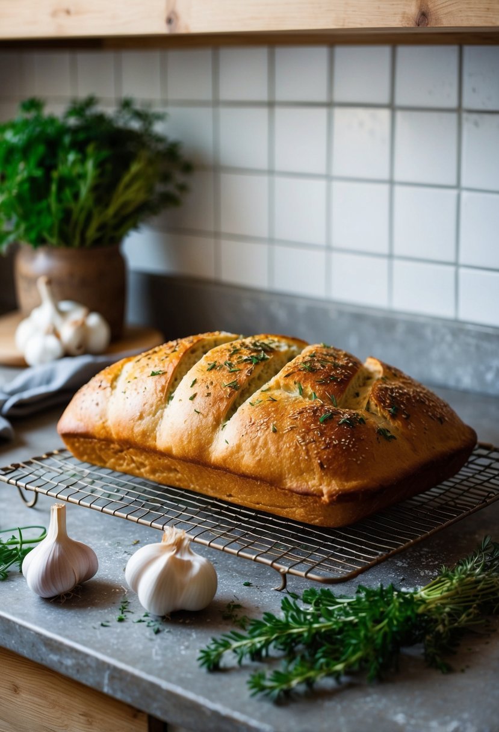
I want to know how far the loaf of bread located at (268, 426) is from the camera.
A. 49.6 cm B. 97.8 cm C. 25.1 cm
B
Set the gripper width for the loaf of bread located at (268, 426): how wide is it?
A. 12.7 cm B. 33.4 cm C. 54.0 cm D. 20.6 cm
A
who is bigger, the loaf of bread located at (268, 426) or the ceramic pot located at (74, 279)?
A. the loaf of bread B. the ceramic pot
A
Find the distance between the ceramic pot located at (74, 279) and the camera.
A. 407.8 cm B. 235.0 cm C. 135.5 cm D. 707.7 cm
C
